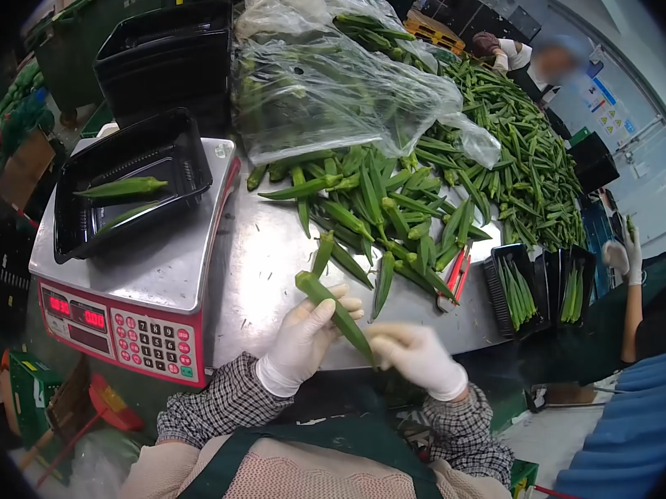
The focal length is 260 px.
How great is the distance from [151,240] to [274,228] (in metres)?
0.19

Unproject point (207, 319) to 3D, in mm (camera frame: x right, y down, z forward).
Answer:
(-165, 91, 296)

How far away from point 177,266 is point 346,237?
24.3 centimetres

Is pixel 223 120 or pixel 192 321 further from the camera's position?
pixel 223 120

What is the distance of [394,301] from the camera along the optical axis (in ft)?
1.29

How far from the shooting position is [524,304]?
1.400 feet

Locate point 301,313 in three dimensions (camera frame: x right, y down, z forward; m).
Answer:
(-0.038, 0.075, 0.295)

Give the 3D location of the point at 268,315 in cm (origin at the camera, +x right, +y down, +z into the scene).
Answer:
(-8.8, 9.0, 33.4)

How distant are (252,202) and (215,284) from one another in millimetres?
142

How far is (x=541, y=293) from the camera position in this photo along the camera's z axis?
470 mm

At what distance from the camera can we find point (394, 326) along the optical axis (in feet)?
0.94

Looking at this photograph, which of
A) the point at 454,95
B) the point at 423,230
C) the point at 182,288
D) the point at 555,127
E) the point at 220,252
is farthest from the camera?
the point at 555,127

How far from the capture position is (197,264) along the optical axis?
0.758 feet

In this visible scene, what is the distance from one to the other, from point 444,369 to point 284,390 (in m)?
0.19

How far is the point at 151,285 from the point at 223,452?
181mm

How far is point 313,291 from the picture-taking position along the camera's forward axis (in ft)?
0.95

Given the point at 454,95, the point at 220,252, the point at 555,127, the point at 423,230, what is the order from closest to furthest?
the point at 220,252 → the point at 423,230 → the point at 454,95 → the point at 555,127

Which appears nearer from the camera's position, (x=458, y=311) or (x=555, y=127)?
(x=458, y=311)

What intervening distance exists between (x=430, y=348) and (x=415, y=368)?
0.03 meters

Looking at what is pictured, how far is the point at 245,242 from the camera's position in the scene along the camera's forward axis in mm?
361

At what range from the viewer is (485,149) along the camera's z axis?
0.48 m

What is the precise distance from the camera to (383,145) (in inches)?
16.18

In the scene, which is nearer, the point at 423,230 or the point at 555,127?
the point at 423,230
